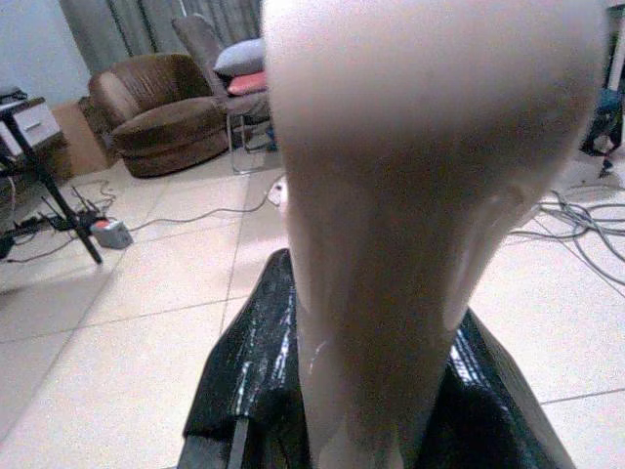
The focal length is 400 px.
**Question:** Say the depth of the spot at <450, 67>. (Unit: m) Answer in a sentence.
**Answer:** The distance from the camera to the spot at <450, 67> is 0.052 metres.

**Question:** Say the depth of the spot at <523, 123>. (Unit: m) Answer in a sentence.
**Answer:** The distance from the camera to the spot at <523, 123> is 0.055 metres.

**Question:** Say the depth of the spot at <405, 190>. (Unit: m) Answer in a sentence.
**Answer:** The distance from the camera to the spot at <405, 190> is 0.055 metres.

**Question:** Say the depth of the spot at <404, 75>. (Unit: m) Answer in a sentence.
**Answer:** The distance from the camera to the spot at <404, 75> is 0.052 metres.

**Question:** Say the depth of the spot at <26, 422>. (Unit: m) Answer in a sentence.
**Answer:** The distance from the camera to the spot at <26, 422> is 0.973 metres.

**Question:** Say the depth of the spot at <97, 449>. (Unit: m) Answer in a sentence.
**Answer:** The distance from the camera to the spot at <97, 449> is 0.873 metres.

